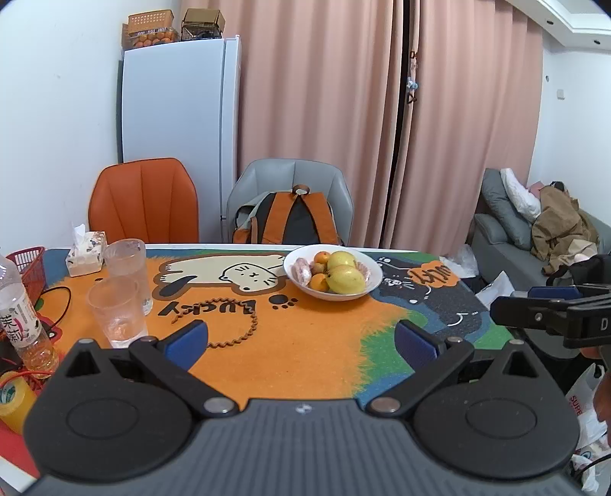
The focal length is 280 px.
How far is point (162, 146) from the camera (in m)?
1.111
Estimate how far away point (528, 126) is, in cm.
173.9
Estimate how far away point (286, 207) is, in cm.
101.2
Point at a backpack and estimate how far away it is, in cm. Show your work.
Pixel: (277, 218)
Edge pixels: (236, 214), (332, 214)
Apparent span = 332 - 236 = 96 px
True span ≈ 35.2 cm
Depth = focal length · true span / apparent span = 280 · 35.2 / 96 = 102.7 cm
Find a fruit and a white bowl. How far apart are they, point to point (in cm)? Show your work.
Fruit: pixel (344, 279), depth ≈ 51.3 cm
White bowl: pixel (306, 252), depth ≈ 65.9 cm
Offset in the image plane ≈ 8.4 cm
Depth offset = 65.9 - 51.3 = 14.6 cm
Straight-line distance = √(offset in the image plane² + depth offset²) = √(8.4² + 14.6²) = 16.8 cm
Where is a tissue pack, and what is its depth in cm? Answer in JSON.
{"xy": [86, 259], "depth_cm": 52.5}
